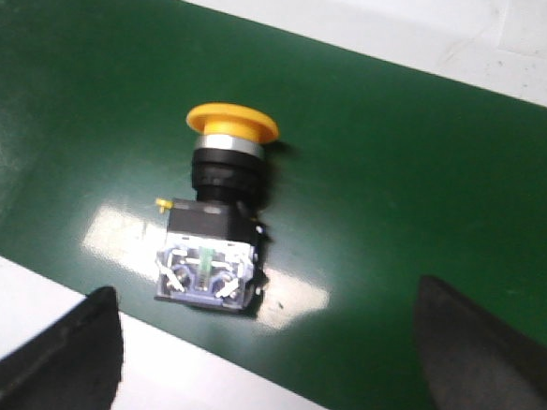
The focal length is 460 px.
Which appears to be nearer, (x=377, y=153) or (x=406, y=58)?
(x=377, y=153)

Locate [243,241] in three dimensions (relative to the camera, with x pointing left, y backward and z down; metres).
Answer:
(0.011, -0.179, 0.014)

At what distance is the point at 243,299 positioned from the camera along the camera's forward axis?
0.18 meters

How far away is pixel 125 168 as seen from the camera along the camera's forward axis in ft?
0.70

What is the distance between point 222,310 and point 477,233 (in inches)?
4.32

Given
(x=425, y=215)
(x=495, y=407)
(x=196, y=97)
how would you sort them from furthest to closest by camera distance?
(x=196, y=97), (x=425, y=215), (x=495, y=407)

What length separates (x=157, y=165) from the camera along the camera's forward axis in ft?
0.70

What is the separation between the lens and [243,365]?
0.19m

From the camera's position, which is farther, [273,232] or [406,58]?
[406,58]

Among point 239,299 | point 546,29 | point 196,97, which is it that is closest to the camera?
point 239,299

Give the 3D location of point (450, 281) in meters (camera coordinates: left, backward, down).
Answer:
(-0.071, -0.190, 0.031)

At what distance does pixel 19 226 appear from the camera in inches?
8.27

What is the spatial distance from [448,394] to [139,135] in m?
0.17

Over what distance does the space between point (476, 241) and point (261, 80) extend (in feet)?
0.39

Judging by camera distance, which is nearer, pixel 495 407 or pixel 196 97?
pixel 495 407

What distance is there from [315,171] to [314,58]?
56 millimetres

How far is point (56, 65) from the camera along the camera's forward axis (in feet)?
0.76

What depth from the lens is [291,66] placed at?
8.61 inches

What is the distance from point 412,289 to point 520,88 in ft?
0.54

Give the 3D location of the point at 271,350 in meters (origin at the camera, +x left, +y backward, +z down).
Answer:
(0.001, -0.188, 0.059)

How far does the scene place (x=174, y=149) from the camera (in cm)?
21.3

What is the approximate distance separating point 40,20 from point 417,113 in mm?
197

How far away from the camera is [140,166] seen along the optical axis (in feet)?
0.70
